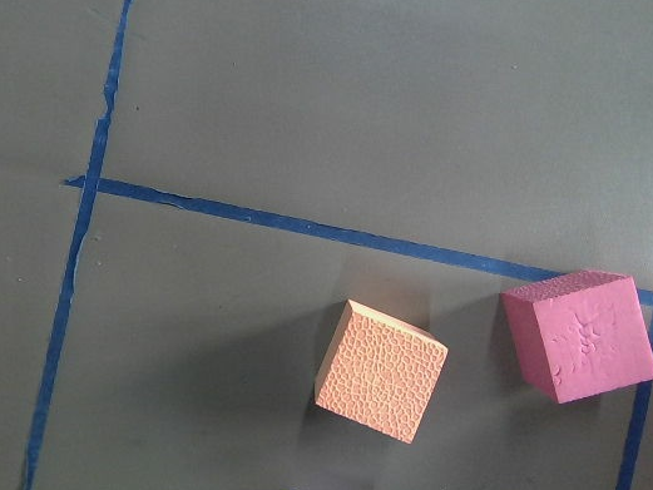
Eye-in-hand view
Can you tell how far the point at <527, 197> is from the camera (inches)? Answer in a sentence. The camera is 15.7 inches from the point at <527, 197>.
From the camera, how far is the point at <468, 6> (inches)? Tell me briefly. Looks like 15.6 inches.
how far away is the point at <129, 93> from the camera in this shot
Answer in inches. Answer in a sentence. I'd estimate 15.5 inches.
